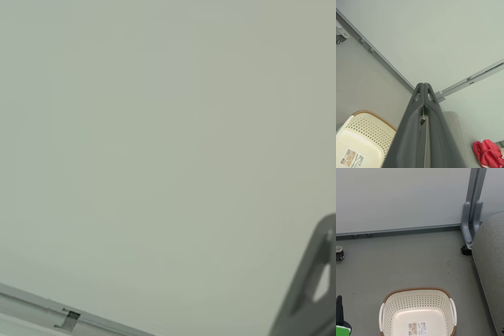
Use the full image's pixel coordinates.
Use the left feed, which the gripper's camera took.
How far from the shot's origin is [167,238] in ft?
3.31

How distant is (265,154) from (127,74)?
24.0cm

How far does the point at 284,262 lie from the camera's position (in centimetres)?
98.1

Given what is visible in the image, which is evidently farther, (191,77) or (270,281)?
(270,281)

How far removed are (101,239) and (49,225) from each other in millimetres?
89

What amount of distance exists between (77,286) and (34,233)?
0.14 m

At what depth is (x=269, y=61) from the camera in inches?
31.16

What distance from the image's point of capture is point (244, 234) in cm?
97.2

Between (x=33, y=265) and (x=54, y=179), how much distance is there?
20.8 centimetres

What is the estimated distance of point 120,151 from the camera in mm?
924

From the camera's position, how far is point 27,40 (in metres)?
0.85

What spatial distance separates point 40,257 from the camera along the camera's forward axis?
1079mm

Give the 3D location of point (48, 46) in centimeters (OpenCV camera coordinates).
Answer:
(-16.2, -17.1, 85.2)

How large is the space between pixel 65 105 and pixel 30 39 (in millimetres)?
106

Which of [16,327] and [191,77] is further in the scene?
[16,327]

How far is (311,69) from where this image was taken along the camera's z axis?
2.574 ft

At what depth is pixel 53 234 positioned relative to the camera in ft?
3.43

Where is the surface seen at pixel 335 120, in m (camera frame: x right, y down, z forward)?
(0.256, -0.077, 0.820)

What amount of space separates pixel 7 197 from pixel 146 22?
0.40m

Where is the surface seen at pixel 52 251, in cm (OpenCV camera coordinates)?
(-19.9, 15.2, 106.9)
